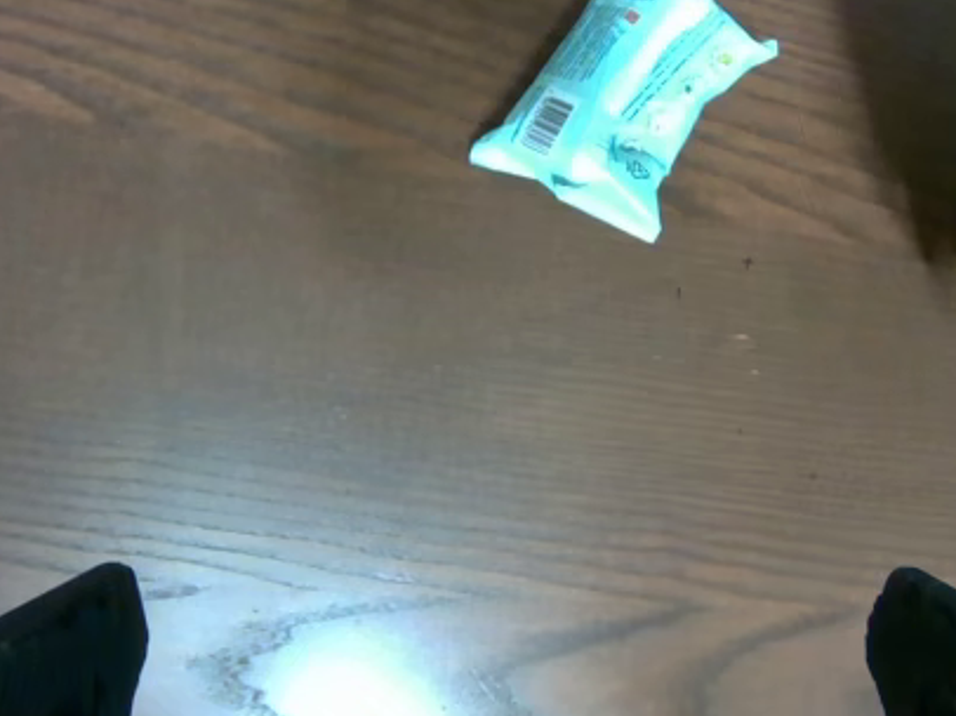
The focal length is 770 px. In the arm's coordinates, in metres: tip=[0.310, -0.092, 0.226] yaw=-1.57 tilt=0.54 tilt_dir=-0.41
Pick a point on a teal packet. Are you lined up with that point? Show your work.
Teal packet: pixel (655, 52)
Going straight down, the gripper lands at: (369, 434)
Error right in the picture ≈ 0.112 m
Error up in the picture ≈ 0.161 m
Picture right, in the arm's axes = (cos(yaw), sin(yaw)) = (cos(-1.57), sin(-1.57)) = (0.001, -1.000)
Picture up, in the arm's axes = (-sin(yaw), cos(yaw)) = (1.000, 0.001)
Move = error right × picture right + error up × picture up = 0.112 × (0.001, -1.000) + 0.161 × (1.000, 0.001) = (0.161, -0.112) m
New position = tip + move = (0.310, -0.092) + (0.161, -0.112) = (0.471, -0.204) m
Length of the move = √(0.161² + (-0.112)²) = 0.196 m
Lined up (within 0.02 m)? 0.196 ≥ 0.02, so no
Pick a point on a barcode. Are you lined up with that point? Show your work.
Barcode: pixel (556, 109)
Going straight down, the gripper lands at: (369, 434)
Error right in the picture ≈ 0.069 m
Error up in the picture ≈ 0.133 m
Picture right, in the arm's axes = (cos(yaw), sin(yaw)) = (cos(-1.57), sin(-1.57)) = (0.001, -1.000)
Picture up, in the arm's axes = (-sin(yaw), cos(yaw)) = (1.000, 0.001)
Move = error right × picture right + error up × picture up = 0.069 × (0.001, -1.000) + 0.133 × (1.000, 0.001) = (0.133, -0.069) m
New position = tip + move = (0.310, -0.092) + (0.133, -0.069) = (0.443, -0.161) m
Length of the move = √(0.133² + (-0.069)²) = 0.150 m
Lined up (within 0.02 m)? 0.150 ≥ 0.02, so no
